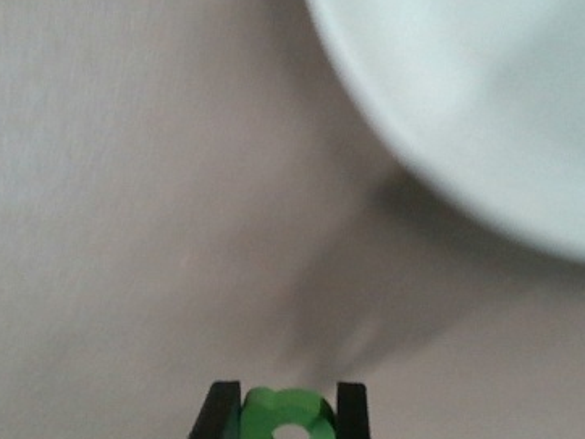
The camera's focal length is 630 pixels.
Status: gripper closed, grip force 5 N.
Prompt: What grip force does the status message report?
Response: 5 N

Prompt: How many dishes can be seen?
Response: One

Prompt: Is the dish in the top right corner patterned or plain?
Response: Plain, with no visible pattern

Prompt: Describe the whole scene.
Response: A green object with a curved top and a hole or gap in it sits between two black gripper fingers at the bottom edge. Part of a white, rounded dish shows in the top right corner, casting soft shadows on a plain greyish-beige surface.

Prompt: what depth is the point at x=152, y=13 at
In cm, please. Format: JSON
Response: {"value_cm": 16}

